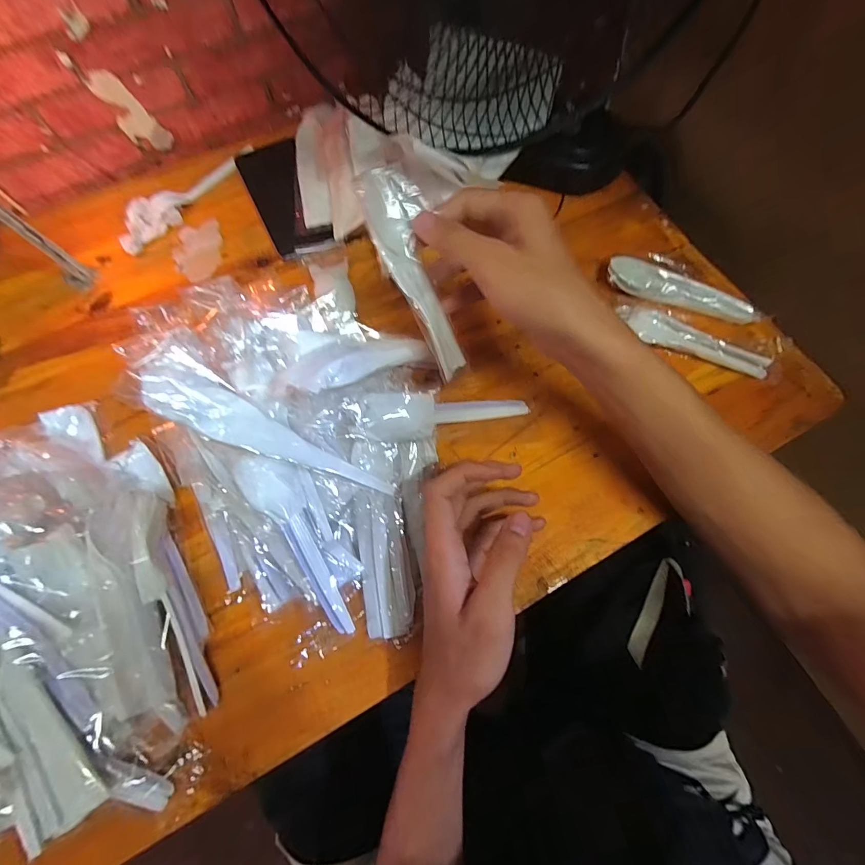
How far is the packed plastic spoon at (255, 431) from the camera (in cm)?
26.8
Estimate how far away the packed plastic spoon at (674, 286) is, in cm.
38.7
